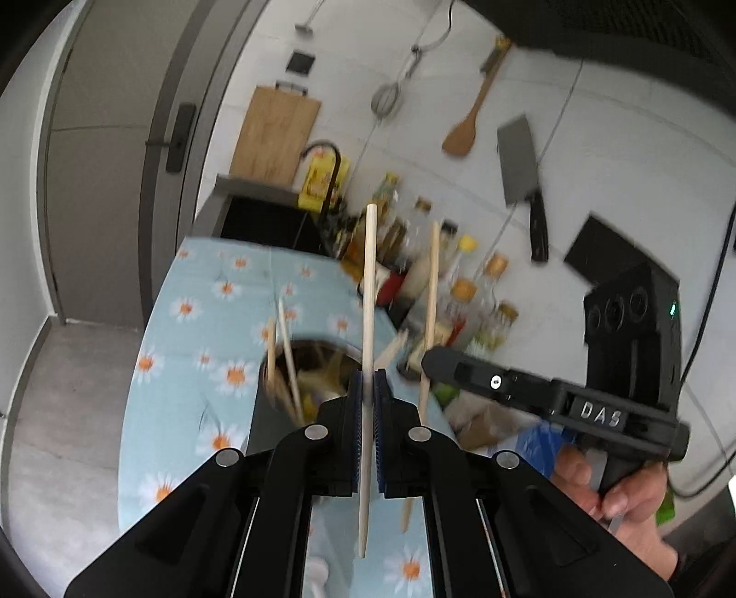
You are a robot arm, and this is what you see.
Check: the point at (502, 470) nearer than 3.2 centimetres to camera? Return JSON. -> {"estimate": false}
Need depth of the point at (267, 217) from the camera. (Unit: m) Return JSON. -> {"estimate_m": 0.999}
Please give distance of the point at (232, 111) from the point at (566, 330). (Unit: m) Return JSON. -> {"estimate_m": 1.165}
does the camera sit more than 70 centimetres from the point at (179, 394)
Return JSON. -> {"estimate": false}
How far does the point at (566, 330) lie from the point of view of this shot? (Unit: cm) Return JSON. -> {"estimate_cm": 34.1}
